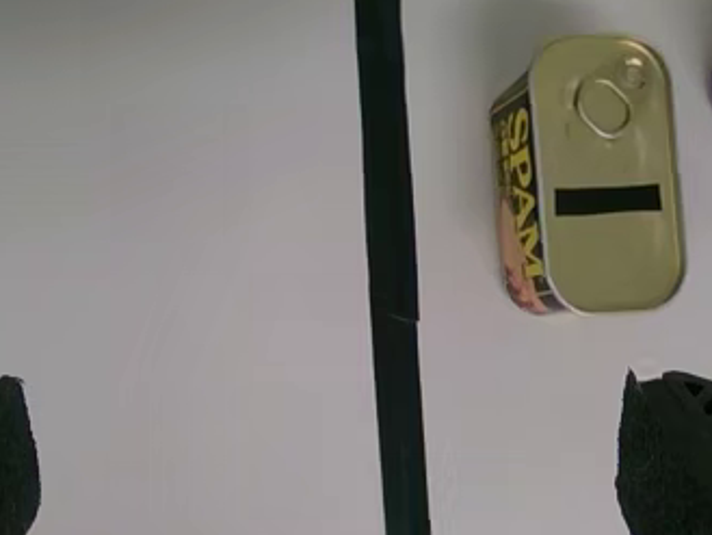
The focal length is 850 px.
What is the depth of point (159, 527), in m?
0.32
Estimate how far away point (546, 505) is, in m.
0.35
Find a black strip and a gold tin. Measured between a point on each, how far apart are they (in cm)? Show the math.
Black strip: at (639, 196), depth ≈ 31.2 cm
Gold tin: at (583, 128), depth ≈ 30.8 cm
Difference in the image plane ≈ 3.2 cm
Depth difference = 31.2 - 30.8 = 0.4 cm
Distance = sqrt(difference in the image plane^2 + depth difference^2) = sqrt(3.2^2 + 0.4^2) = 3.2 cm
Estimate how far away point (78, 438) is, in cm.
31.3
